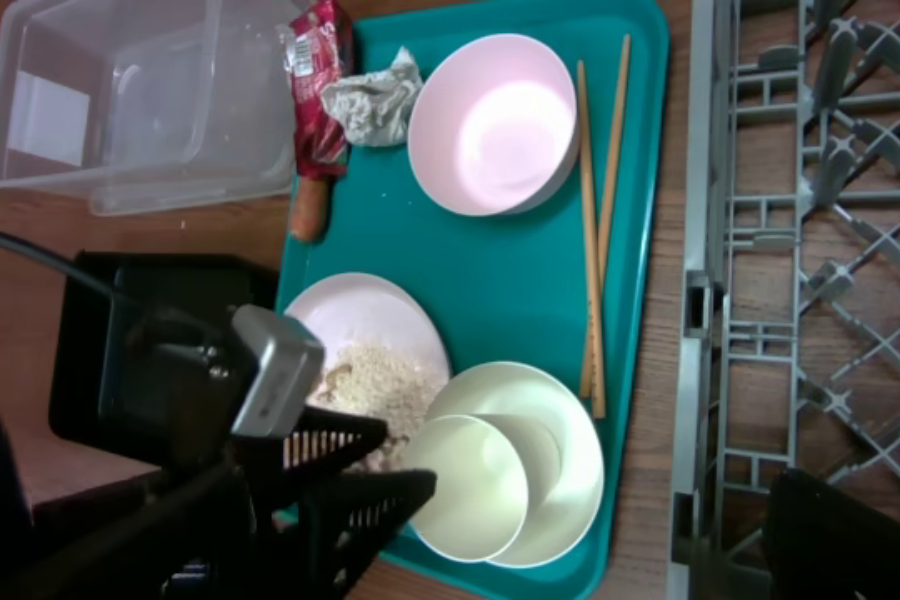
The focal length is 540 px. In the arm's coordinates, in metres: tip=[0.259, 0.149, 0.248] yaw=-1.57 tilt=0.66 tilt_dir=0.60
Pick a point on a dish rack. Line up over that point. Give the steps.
Dish rack: pixel (862, 374)
Going straight down, the gripper lands at: (677, 394)
Offset right in the picture ≈ 0.095 m
Offset up in the picture ≈ 0.015 m
Picture right, in the arm's axes = (cos(yaw), sin(yaw)) = (cos(-1.57), sin(-1.57)) = (0.001, -1.000)
Picture up, in the arm's axes = (-sin(yaw), cos(yaw)) = (1.000, 0.001)
Move = offset right × picture right + offset up × picture up = 0.095 × (0.001, -1.000) + 0.015 × (1.000, 0.001) = (0.015, -0.095) m
New position = tip + move = (0.259, 0.149) + (0.015, -0.095) = (0.274, 0.054) m
Length of the move = √(0.015² + (-0.095)²) = 0.096 m
Lined up before moving (within 0.02 m)? 0.096 ≥ 0.02, so no
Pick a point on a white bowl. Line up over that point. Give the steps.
White bowl: pixel (502, 389)
Going straight down, the gripper lands at: (677, 394)
Offset right in the picture ≈ -0.097 m
Offset up in the picture ≈ 0.003 m
Picture right, in the arm's axes = (cos(yaw), sin(yaw)) = (cos(-1.57), sin(-1.57)) = (0.001, -1.000)
Picture up, in the arm's axes = (-sin(yaw), cos(yaw)) = (1.000, 0.001)
Move = offset right × picture right + offset up × picture up = -0.097 × (0.001, -1.000) + 0.003 × (1.000, 0.001) = (0.003, 0.097) m
New position = tip + move = (0.259, 0.149) + (0.003, 0.097) = (0.262, 0.246) m
Length of the move = √(0.003² + 0.097²) = 0.097 m
Lined up before moving (within 0.02 m)? 0.097 ≥ 0.02, so no
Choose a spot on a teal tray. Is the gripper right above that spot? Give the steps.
Teal tray: pixel (490, 272)
Going straight down, the gripper lands at: (677, 394)
Offset right in the picture ≈ -0.126 m
Offset up in the picture ≈ 0.082 m
Picture right, in the arm's axes = (cos(yaw), sin(yaw)) = (cos(-1.57), sin(-1.57)) = (0.001, -1.000)
Picture up, in the arm's axes = (-sin(yaw), cos(yaw)) = (1.000, 0.001)
Move = offset right × picture right + offset up × picture up = -0.126 × (0.001, -1.000) + 0.082 × (1.000, 0.001) = (0.082, 0.126) m
New position = tip + move = (0.259, 0.149) + (0.082, 0.126) = (0.341, 0.275) m
Length of the move = √(0.082² + 0.126²) = 0.150 m
Lined up (within 0.02 m)? 0.150 ≥ 0.02, so no
